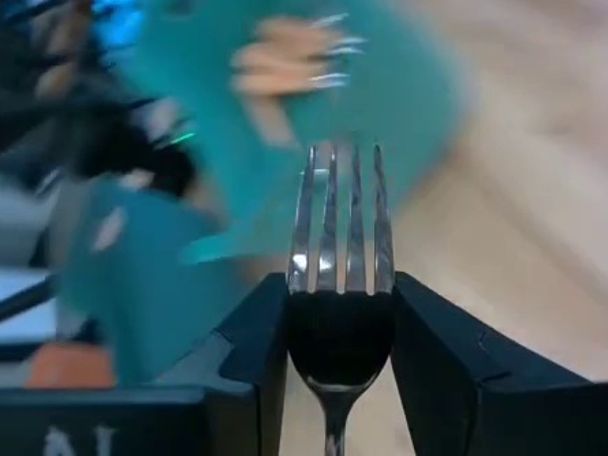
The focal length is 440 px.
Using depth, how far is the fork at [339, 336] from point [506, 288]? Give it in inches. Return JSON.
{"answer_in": 6.7}

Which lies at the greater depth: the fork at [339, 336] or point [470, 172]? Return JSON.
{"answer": "point [470, 172]"}

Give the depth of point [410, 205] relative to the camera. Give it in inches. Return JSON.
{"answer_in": 11.1}

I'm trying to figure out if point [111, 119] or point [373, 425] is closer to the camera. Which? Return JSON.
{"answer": "point [373, 425]"}

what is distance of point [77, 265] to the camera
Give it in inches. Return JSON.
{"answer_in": 19.2}

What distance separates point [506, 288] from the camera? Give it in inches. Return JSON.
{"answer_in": 9.1}

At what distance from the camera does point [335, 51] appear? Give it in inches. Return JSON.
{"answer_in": 13.2}

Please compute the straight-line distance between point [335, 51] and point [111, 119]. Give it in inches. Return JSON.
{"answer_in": 10.8}

